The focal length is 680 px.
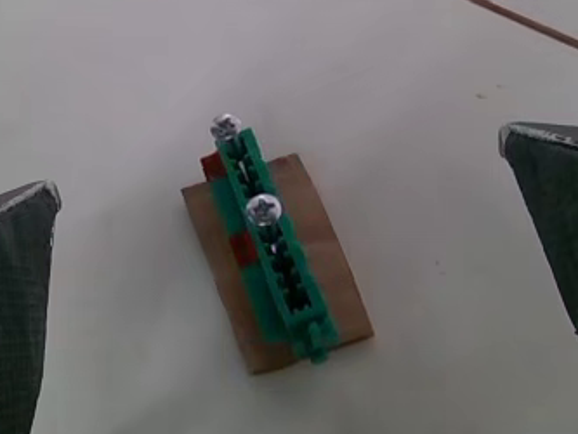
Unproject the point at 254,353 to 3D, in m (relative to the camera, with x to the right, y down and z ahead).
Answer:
(-0.007, 0.026, 0.136)

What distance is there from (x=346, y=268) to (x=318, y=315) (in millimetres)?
16

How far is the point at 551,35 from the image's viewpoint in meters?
0.178

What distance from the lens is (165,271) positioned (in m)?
0.146

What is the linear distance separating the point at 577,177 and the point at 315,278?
66 millimetres

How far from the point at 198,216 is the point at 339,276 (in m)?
0.033

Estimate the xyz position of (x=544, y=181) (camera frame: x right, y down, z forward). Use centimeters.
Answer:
(3.4, -0.5, 9.5)

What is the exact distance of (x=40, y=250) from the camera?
0.094 meters

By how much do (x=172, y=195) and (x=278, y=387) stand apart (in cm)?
5.0

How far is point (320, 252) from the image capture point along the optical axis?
5.67 inches

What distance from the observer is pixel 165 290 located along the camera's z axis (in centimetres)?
14.4

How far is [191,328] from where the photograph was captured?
14.0 centimetres

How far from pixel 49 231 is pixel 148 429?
4.9cm

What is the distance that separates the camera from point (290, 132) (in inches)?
6.45

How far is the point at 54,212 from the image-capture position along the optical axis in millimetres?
103

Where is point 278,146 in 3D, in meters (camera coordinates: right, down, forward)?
(-0.003, -0.017, 0.162)

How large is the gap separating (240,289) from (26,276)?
0.059 m

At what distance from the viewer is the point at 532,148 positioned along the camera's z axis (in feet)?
0.320
